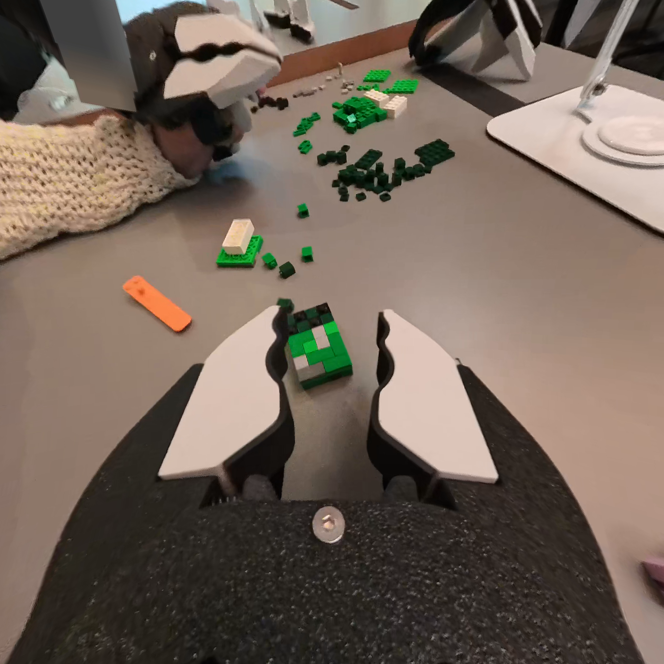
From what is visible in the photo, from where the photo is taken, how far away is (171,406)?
7.6cm

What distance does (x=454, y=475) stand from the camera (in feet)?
0.201

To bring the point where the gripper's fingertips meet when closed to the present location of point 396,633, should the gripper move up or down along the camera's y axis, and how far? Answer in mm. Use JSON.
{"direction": "down", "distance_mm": 51}

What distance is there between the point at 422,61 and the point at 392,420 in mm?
534

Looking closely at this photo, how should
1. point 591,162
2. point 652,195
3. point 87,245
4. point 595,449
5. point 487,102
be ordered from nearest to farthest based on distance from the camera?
point 595,449 → point 652,195 → point 591,162 → point 87,245 → point 487,102

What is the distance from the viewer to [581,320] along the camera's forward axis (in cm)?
17.7

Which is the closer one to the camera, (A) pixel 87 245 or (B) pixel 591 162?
(B) pixel 591 162

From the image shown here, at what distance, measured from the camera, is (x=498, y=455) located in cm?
6.5

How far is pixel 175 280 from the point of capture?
23.9 centimetres

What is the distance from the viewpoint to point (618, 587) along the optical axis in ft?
0.374

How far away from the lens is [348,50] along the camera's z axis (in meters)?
0.439

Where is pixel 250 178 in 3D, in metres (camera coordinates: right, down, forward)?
(-0.091, -0.171, 0.310)

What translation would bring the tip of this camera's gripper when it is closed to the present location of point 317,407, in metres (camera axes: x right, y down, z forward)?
(-0.009, 0.055, 0.024)

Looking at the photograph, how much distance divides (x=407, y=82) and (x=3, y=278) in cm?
52.0

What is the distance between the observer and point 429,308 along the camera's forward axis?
0.194 m

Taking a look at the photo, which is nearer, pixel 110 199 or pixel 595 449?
pixel 595 449

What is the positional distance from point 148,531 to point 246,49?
0.277 metres

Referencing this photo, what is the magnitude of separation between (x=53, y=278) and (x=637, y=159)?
52.8 centimetres

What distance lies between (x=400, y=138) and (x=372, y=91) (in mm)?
109

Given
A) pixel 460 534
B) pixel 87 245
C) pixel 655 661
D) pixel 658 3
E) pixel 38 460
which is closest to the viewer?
pixel 460 534

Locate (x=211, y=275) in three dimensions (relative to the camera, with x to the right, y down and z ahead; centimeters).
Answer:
(-10.2, -4.8, 23.7)

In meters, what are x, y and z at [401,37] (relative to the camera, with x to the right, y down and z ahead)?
(0.112, -0.476, 0.450)

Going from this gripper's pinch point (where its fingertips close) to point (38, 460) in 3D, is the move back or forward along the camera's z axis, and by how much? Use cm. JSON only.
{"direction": "forward", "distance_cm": 2.6}

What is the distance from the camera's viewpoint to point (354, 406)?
0.541 feet

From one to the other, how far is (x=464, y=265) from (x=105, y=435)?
27.0cm

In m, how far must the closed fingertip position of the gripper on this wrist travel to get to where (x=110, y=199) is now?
0.277

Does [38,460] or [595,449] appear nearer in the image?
[595,449]
